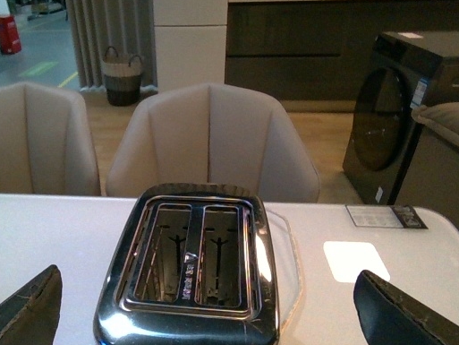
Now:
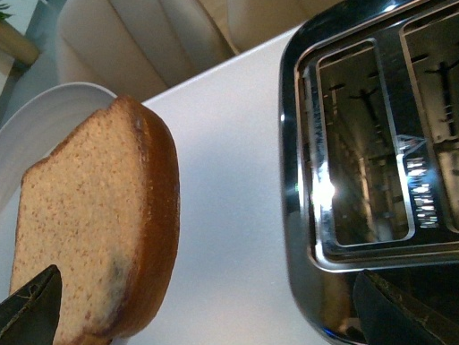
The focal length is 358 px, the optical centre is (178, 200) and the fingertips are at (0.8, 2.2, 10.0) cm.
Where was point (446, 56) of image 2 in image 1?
[221, 235]
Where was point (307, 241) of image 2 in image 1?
[116, 292]
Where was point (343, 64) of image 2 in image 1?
[172, 214]
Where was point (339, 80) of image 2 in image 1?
[167, 222]
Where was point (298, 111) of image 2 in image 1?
[138, 225]
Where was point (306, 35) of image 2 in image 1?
[158, 189]
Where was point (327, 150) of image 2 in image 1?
[146, 252]
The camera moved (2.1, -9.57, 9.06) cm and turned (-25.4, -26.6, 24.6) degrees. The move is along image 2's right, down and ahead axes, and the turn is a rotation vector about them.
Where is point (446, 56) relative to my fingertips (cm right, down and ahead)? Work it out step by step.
Same point in image 1: (221, 235)
Lens distortion: small
Corrected for the turn = (221, 235) rotated by (25.4, 26.6, -24.6) degrees = (397, -9)
Shift in y = -9 - 56 = -65 px
Pixels from centre = -9 - 200 = -209 px
Depth = (focal length * move down - pixels from centre * move ahead) / shift = (358 * (-9.57) - (-209) * 9.06) / (-65) = (-3426.06 - (-1893.54)) / (-65) = -1532.52 / (-65) = 23.6 cm
Right of the camera ≈ 17.9 cm
Down from the camera ≈ -9.6 cm
Offset = (right, down, depth) - fingertips = (17.9, -9.6, 23.6) - (0.8, 2.2, 10.0) = (17.1, -11.8, 13.6) cm
If I closed now, would that point be between the fingertips? no
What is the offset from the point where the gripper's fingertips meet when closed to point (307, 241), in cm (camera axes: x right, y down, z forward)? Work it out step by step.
Same point in image 1: (116, 292)
Lens distortion: small
Corrected for the turn = (116, 292) rotated by (25.4, 26.6, -24.6) degrees = (294, 113)
Shift in y = 113 - 241 = -128 px
Pixels from centre = 113 - 200 = -87 px
Depth = (focal length * move down - pixels from centre * move ahead) / shift = (358 * (-9.57) - (-87) * 9.06) / (-128) = (-3426.06 - (-788.22)) / (-128) = -2637.84 / (-128) = 20.6 cm
Right of the camera = (x - centre x) * depth / focal length = (307 - 178) * 20.6 / 358 = 7.4 cm
Down from the camera = (y - centre y) * depth / focal length = (241 - 200) * 20.6 / 358 = 2.4 cm
Offset = (right, down, depth) - fingertips = (7.4, 2.4, 20.6) - (0.8, 2.2, 10.0) = (6.6, 0.2, 10.6) cm
If I closed now, would that point be between the fingertips? no
